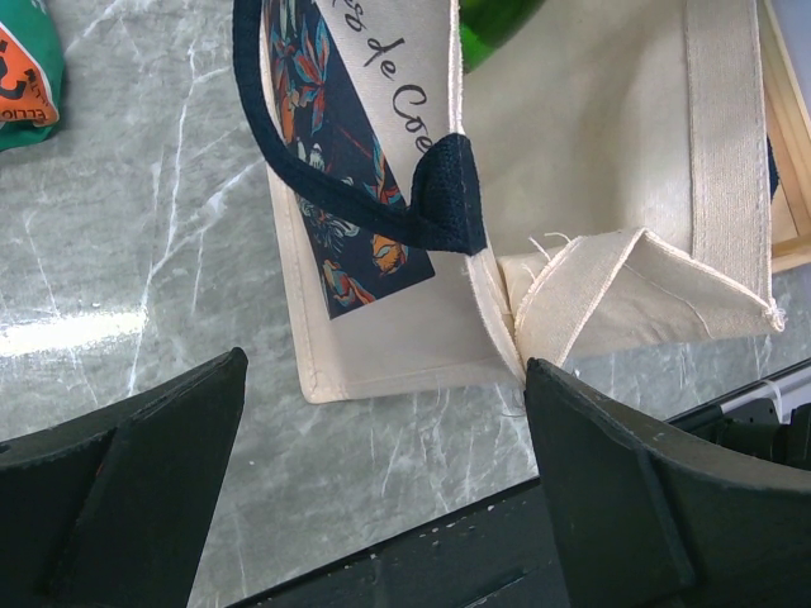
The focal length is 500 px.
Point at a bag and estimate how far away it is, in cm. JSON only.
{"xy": [615, 117], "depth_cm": 26.1}
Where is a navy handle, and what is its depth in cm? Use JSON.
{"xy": [440, 221], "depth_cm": 15.2}
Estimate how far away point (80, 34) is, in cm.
33.2
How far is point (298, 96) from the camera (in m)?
0.261
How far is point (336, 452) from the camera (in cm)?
35.6
